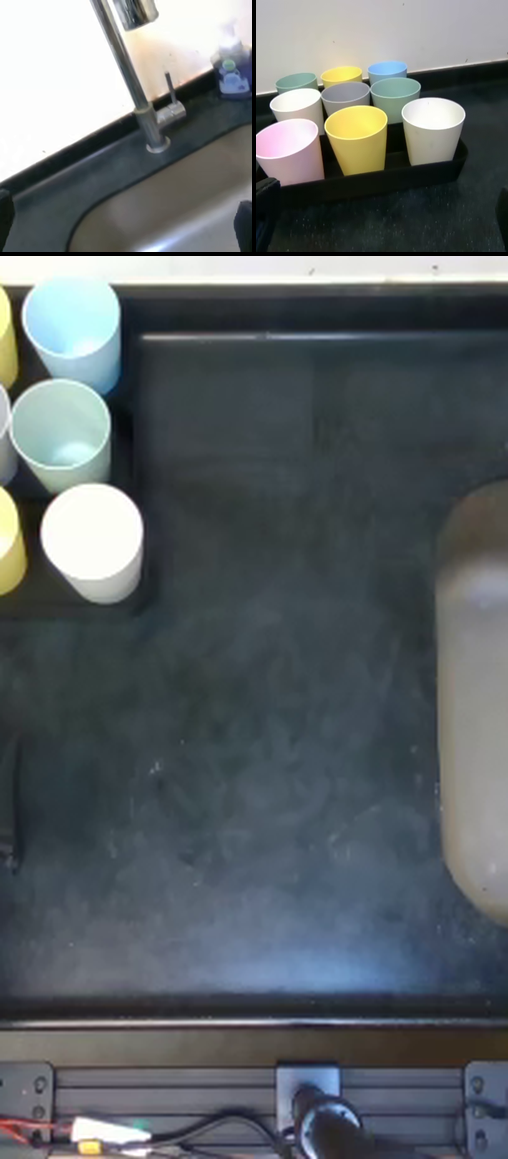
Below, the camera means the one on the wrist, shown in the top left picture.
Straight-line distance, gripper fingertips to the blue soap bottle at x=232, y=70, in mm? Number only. 311
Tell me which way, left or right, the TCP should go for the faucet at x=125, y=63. left
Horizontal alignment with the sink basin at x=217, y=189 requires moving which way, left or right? right
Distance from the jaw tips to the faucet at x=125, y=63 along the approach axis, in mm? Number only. 224
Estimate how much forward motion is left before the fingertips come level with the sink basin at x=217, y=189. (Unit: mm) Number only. 177
